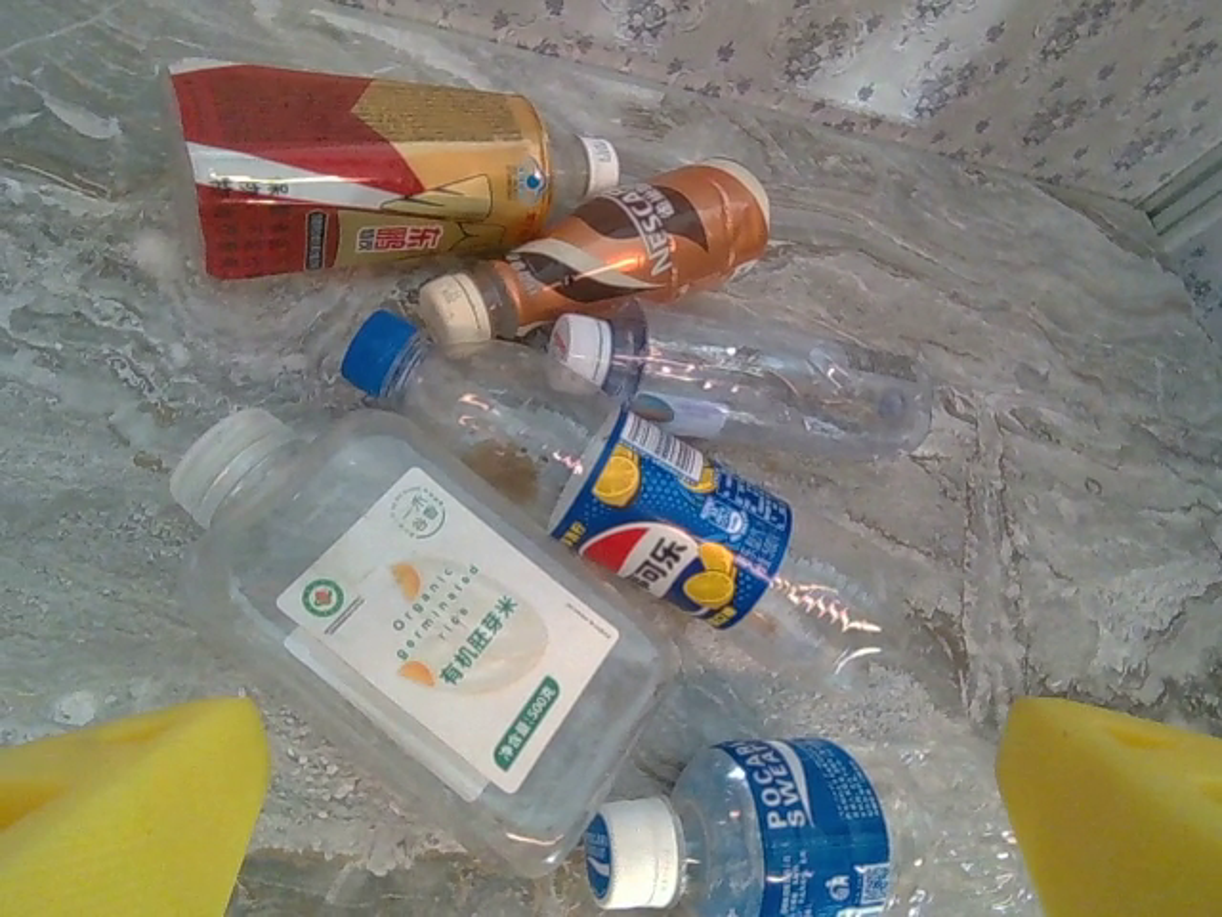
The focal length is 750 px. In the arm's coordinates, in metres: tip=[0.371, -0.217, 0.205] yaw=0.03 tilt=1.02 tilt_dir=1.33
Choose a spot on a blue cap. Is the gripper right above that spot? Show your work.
Blue cap: pixel (379, 342)
Where the gripper would land: (423, 819)
Gap right in the image ~ -0.039 m
Gap up in the image ~ 0.150 m
Image right, in the arm's axes = (cos(yaw), sin(yaw)) = (cos(0.03), sin(0.03)) = (1.000, 0.030)
Image up, in the arm's axes = (-sin(yaw), cos(yaw)) = (-0.030, 1.000)
Move = gap right * image right + gap up * image up = -0.039 * (1.000, 0.030) + 0.150 * (-0.030, 1.000) = (-0.043, 0.149) m
New position = tip + move = (0.371, -0.217) + (-0.043, 0.149) = (0.328, -0.068) m
Length of the move = sqrt((-0.043)**2 + 0.149**2) = 0.155 m
Lined up (within 0.02 m)? 0.155 >= 0.02, so no
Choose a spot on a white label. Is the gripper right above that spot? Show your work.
White label: pixel (434, 610)
Where the gripper would land: (423, 819)
Gap right in the image ~ -0.007 m
Gap up in the image ~ 0.056 m
Image right, in the arm's axes = (cos(yaw), sin(yaw)) = (cos(0.03), sin(0.03)) = (1.000, 0.030)
Image up, in the arm's axes = (-sin(yaw), cos(yaw)) = (-0.030, 1.000)
Move = gap right * image right + gap up * image up = -0.007 * (1.000, 0.030) + 0.056 * (-0.030, 1.000) = (-0.009, 0.056) m
New position = tip + move = (0.371, -0.217) + (-0.009, 0.056) = (0.362, -0.161) m
Length of the move = sqrt((-0.009)**2 + 0.056**2) = 0.057 m
Lined up (within 0.02 m)? 0.057 >= 0.02, so no
